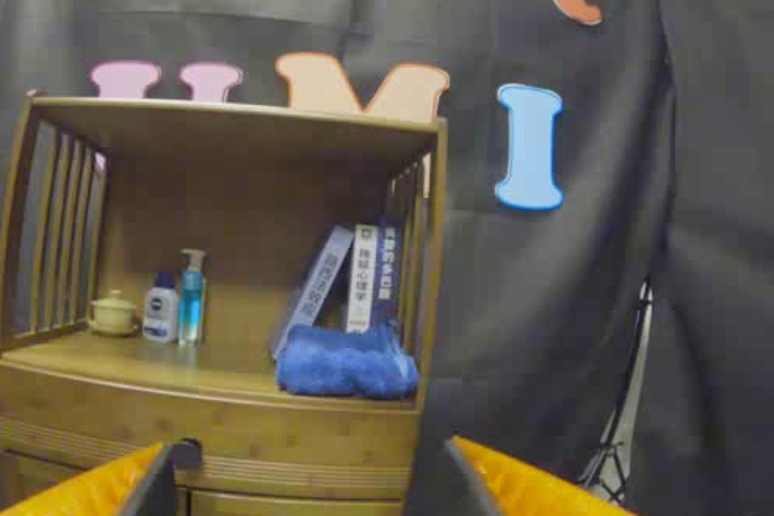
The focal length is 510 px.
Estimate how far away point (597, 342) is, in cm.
101.7
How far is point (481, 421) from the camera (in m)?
0.973
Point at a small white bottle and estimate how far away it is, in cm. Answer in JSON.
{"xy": [163, 303], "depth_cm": 86.3}
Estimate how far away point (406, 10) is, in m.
1.026
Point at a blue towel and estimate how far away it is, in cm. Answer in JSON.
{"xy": [337, 363], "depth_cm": 60.4}
